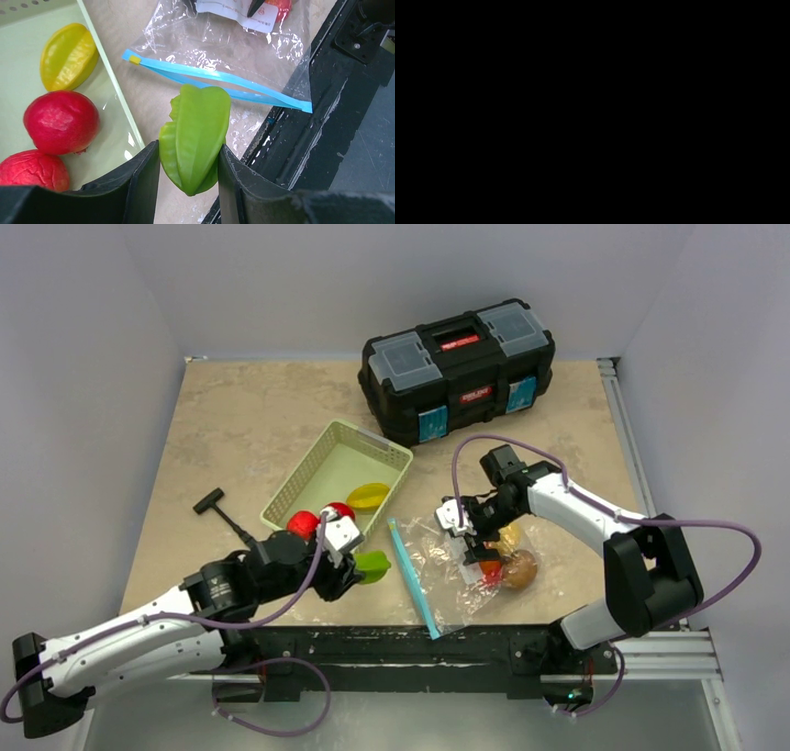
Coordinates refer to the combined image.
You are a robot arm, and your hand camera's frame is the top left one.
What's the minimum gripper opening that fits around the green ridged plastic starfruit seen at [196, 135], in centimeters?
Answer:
4.4
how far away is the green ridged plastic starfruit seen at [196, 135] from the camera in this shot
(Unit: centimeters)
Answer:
13.1
